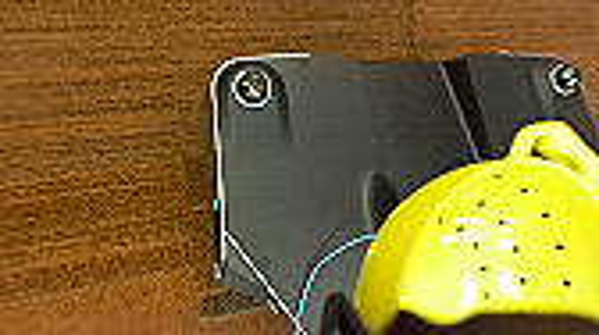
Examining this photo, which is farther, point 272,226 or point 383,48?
point 383,48

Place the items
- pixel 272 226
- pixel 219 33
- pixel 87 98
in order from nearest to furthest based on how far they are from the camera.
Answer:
pixel 272 226 < pixel 87 98 < pixel 219 33

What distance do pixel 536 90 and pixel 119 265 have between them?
0.85m

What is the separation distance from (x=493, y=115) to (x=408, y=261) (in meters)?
0.49

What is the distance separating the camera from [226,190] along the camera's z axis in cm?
42.3

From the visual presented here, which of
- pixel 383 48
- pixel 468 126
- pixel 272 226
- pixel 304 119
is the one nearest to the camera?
pixel 272 226

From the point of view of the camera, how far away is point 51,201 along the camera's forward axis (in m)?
0.65

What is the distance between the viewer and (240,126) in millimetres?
447

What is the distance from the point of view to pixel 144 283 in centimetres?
65.9

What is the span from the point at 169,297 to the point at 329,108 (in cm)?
50.7

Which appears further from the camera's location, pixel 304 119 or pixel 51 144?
pixel 51 144

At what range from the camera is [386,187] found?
474 mm

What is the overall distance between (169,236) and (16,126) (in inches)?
14.86

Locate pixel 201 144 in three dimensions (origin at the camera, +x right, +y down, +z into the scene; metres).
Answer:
(-0.215, -0.052, 0.713)

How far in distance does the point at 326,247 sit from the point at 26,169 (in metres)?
0.63

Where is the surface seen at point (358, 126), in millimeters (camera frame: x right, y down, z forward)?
(89, -62, 487)

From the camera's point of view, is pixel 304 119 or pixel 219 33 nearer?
pixel 304 119

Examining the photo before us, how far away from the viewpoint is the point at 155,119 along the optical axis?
27.74 inches

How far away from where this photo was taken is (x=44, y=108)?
66.6cm

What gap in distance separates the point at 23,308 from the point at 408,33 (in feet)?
3.48

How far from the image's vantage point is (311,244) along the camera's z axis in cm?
41.7

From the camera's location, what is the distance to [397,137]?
20.07 inches

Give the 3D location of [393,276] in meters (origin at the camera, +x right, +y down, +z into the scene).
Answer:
(0.044, 0.050, 0.149)
